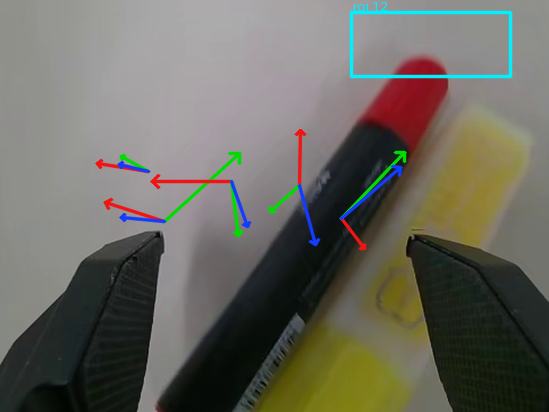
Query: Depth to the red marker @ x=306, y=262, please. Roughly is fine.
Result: 11 centimeters
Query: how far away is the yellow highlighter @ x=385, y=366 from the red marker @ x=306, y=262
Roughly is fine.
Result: 3 centimeters
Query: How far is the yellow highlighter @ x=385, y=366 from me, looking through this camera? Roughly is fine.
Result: 11 centimeters
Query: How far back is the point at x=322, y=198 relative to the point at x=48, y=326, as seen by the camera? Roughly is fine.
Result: 5 centimeters
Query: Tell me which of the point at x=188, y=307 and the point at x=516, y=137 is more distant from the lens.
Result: the point at x=516, y=137
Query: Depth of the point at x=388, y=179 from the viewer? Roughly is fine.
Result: 12 centimeters
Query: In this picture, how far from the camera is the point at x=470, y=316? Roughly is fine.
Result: 8 centimeters
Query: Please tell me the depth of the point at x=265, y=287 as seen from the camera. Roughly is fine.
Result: 10 centimeters
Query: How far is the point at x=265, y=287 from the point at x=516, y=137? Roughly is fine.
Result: 9 centimeters
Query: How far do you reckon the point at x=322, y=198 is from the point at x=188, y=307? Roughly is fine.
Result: 4 centimeters
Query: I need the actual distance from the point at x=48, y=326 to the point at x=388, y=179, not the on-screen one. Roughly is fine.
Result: 9 centimeters
